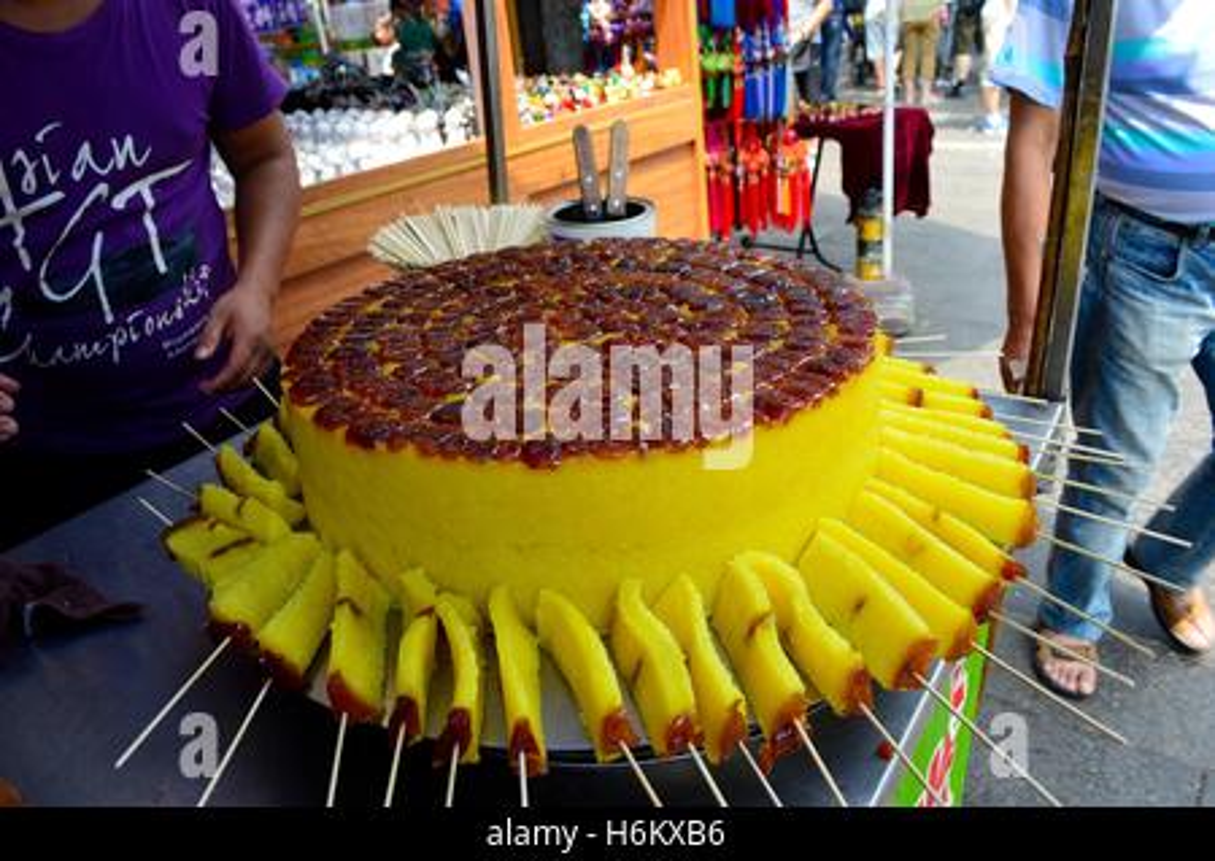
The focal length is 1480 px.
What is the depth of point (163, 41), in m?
1.510
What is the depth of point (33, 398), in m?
1.490
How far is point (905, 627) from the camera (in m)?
1.096
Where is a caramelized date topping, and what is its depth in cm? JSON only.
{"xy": [576, 306], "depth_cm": 135.0}
